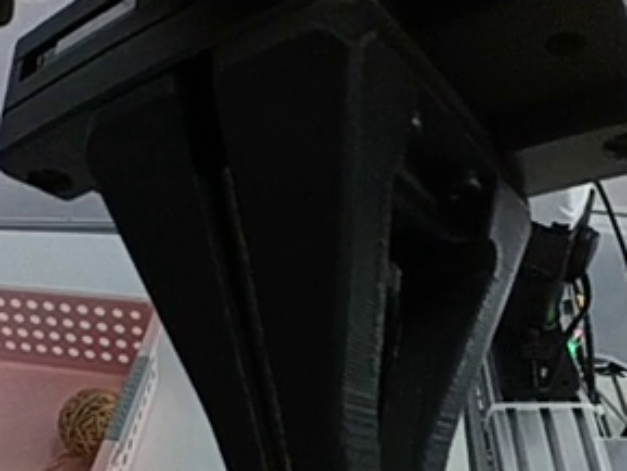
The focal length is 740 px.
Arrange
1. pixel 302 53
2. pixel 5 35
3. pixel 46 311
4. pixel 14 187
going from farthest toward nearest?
pixel 14 187
pixel 5 35
pixel 46 311
pixel 302 53

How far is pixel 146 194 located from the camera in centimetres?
9.6

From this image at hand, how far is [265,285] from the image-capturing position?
8.7cm

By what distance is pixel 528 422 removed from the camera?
1.861ft

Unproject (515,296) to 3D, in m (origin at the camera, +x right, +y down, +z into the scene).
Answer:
(0.174, 0.050, 0.620)

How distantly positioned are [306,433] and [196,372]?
1.7 cm

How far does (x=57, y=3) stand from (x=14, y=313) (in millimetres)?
319

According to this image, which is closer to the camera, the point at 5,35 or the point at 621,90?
the point at 621,90

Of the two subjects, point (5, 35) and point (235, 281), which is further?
point (5, 35)

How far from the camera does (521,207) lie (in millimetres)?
126

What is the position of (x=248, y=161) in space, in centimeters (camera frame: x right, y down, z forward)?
(-0.8, -0.9, 8.7)

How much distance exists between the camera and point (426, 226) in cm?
11.2

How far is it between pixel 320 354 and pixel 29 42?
0.267 ft

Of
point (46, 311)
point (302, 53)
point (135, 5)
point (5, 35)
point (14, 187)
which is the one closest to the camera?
point (302, 53)

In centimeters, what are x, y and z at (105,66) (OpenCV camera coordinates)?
(-3.0, -2.5, 10.4)

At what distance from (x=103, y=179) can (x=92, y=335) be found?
511mm

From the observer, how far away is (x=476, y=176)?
0.113m

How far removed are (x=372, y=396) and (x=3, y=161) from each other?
0.237 ft

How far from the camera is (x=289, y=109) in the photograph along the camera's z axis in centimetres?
8.5

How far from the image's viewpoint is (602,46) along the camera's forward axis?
4.05 inches

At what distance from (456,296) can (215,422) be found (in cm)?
4.7

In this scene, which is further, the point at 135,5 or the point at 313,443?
the point at 135,5

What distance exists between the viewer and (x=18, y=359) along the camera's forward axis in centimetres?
60.2
